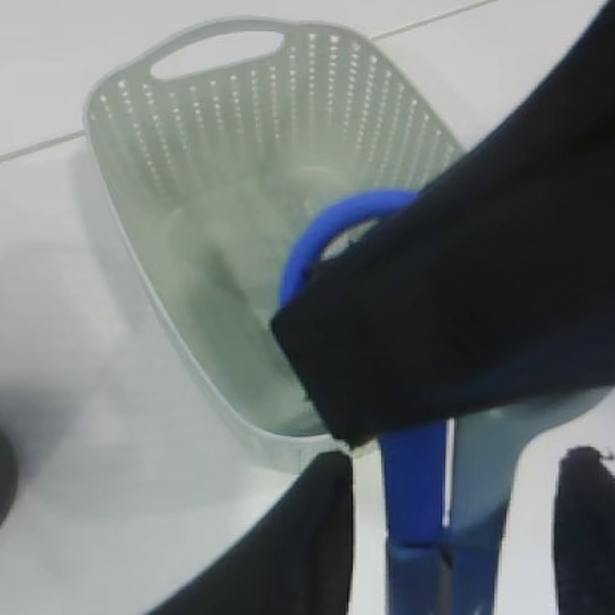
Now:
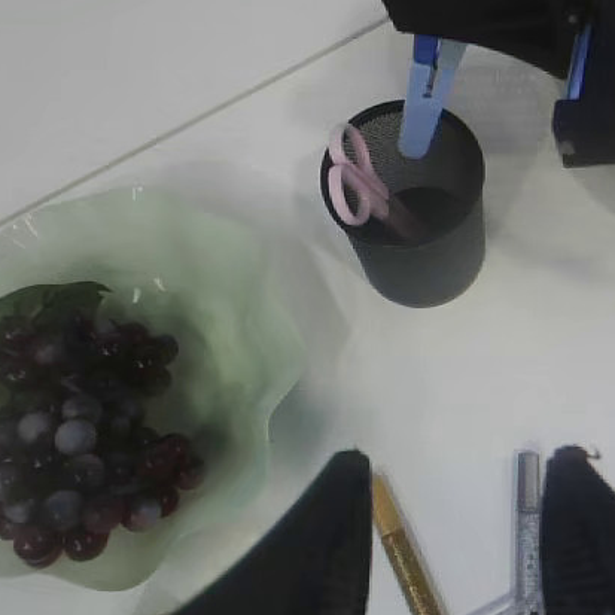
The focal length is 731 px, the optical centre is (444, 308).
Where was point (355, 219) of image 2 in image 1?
out of view
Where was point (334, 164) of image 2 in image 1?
out of view
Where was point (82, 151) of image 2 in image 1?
out of view
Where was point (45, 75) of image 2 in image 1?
out of view
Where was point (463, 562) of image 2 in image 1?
out of view
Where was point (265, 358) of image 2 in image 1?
out of view
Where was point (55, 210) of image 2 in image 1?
out of view
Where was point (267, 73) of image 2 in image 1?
out of view
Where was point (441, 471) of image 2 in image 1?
out of view
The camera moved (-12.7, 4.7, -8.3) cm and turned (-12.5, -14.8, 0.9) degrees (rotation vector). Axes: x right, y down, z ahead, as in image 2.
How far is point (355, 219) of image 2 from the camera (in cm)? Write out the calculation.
Match in image 1: out of view, so can't triangulate
Estimated depth ≈ 37.7 cm
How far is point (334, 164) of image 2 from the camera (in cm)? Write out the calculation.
Match in image 1: out of view, so can't triangulate
Estimated depth ≈ 38.1 cm
